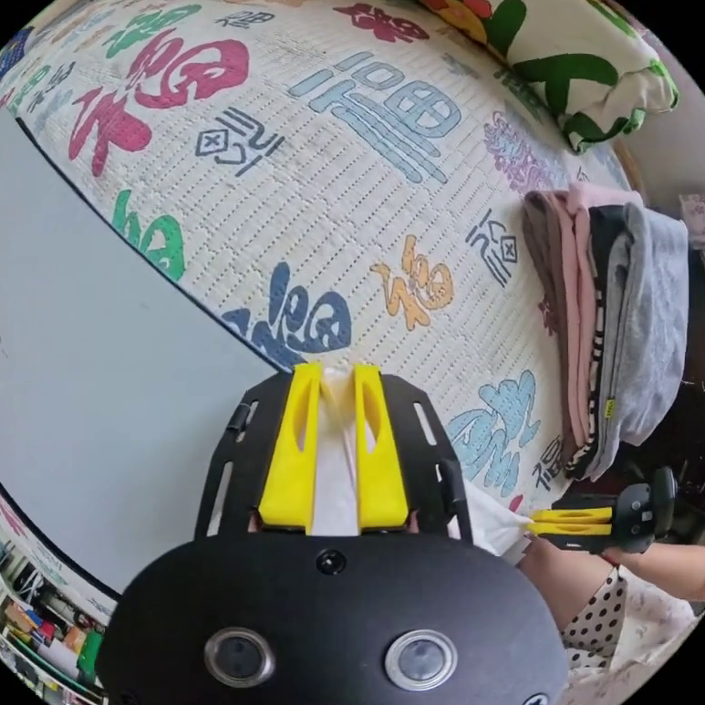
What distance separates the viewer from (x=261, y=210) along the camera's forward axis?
0.764 feet

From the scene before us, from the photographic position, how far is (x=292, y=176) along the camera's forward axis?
0.771 ft

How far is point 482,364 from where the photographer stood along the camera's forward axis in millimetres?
320

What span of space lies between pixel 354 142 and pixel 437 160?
0.363 ft

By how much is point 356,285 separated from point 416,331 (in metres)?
0.087

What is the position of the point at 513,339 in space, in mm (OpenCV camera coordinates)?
(226, -19, 323)

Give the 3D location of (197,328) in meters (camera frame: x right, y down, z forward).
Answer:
(-0.155, -0.025, 0.230)

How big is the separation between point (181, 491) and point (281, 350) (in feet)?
0.704

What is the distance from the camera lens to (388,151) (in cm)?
25.5

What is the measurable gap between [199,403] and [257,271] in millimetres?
150

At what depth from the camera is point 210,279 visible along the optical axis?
0.229 meters

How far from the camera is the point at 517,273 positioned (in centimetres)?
32.0

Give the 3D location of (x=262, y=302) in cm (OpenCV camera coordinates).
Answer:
(-9.0, -5.1, 24.6)

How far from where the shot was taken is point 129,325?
207 mm

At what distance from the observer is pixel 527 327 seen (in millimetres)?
329

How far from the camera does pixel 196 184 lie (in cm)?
20.9

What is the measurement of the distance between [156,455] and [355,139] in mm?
435

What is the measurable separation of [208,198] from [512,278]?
39.4 cm
